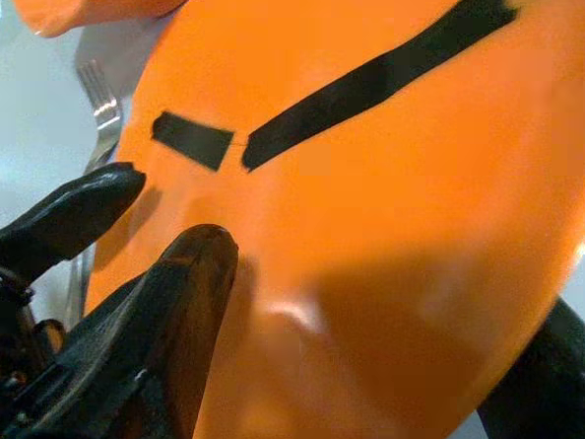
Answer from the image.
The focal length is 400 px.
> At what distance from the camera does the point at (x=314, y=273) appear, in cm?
9.9
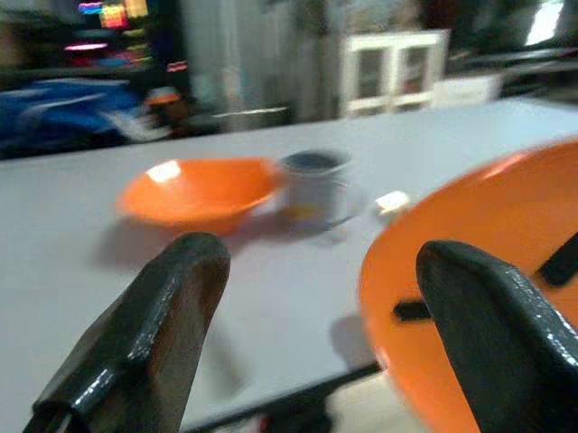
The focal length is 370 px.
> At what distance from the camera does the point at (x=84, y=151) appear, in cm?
83.7
